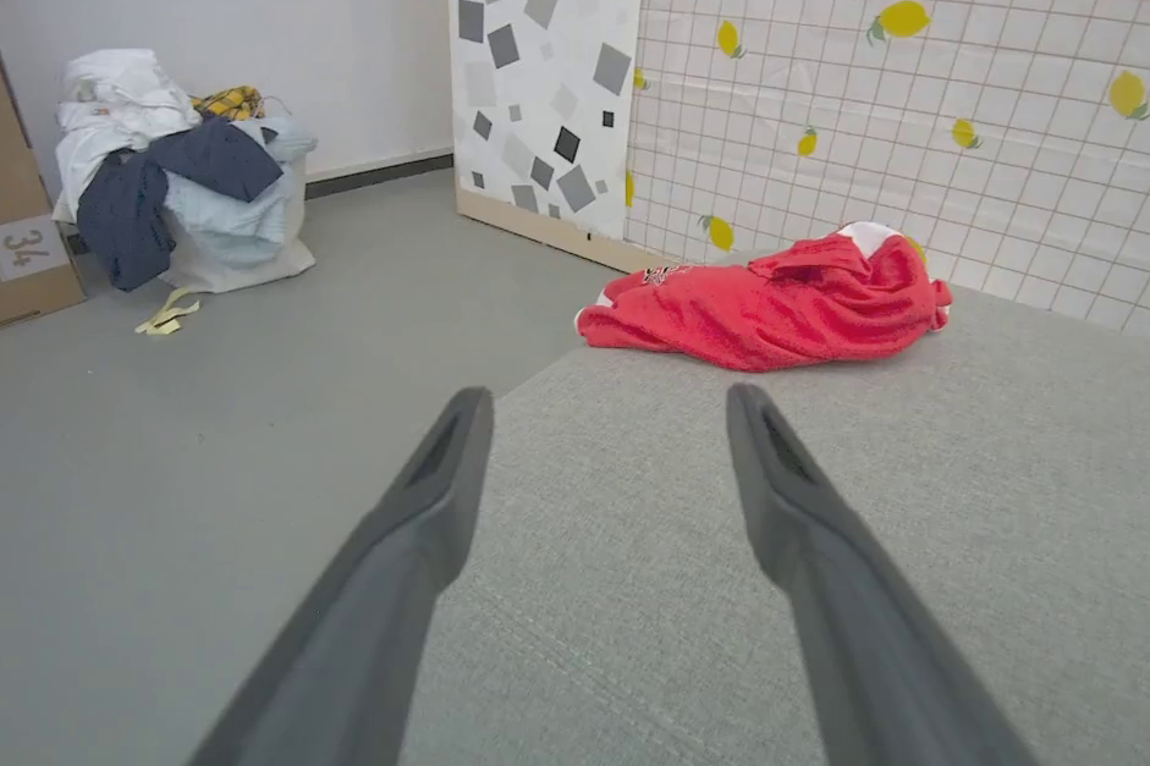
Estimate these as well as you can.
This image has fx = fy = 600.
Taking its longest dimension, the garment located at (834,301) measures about 8 inches.
